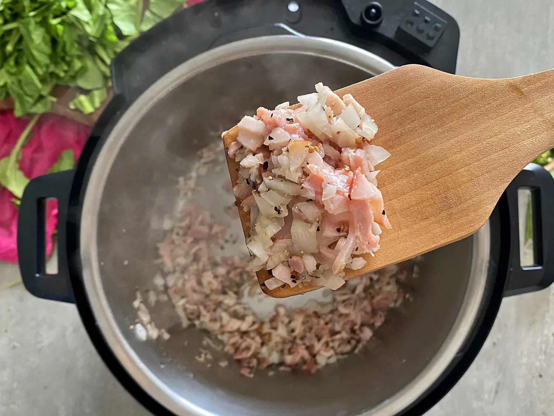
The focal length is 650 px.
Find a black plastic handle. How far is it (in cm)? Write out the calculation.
Pixel: (38, 237)
Edge pixels: (44, 298), (45, 175)
Size in the image = √((45 - 44)² + (298 - 175)²) = 123 px
Real size ≈ 7.8 cm
Distance from the camera = focal length · real size / size in the image = 650 · 7.8 / 123 = 41.2 cm
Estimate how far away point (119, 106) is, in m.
0.416
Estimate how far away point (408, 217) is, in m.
0.379
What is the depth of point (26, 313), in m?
0.509
